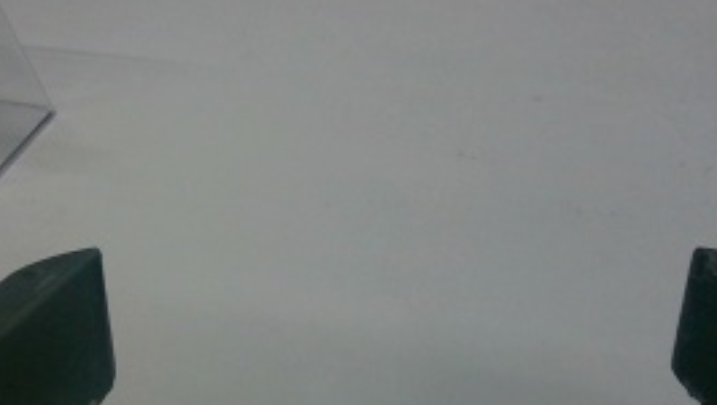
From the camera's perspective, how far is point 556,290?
0.199 m

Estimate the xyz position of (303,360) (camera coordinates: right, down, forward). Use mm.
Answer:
(-18, 51, 185)

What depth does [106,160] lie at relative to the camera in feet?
0.839

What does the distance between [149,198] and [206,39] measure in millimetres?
119

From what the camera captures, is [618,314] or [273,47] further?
[273,47]

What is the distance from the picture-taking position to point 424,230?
0.720 ft

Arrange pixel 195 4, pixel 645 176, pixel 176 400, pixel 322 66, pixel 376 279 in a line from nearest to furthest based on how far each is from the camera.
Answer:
pixel 176 400
pixel 376 279
pixel 645 176
pixel 322 66
pixel 195 4

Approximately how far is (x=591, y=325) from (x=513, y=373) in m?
0.032

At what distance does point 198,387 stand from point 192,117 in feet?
0.453

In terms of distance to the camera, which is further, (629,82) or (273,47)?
(273,47)

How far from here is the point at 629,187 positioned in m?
0.230

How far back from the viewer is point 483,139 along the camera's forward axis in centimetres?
25.2

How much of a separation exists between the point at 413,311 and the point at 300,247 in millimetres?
50

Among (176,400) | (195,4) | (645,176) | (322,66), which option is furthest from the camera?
(195,4)

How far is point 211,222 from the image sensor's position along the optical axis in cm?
22.7

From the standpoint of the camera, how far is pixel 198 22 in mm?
332

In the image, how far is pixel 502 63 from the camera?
0.289 metres

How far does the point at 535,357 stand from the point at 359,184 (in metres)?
0.095

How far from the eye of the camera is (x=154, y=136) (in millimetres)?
265

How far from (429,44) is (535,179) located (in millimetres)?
104

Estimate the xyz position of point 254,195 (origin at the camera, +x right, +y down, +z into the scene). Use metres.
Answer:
(-0.042, -0.003, 0.236)

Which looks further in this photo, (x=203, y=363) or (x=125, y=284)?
(x=125, y=284)

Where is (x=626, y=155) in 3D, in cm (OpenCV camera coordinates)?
(10.8, -1.9, 24.2)
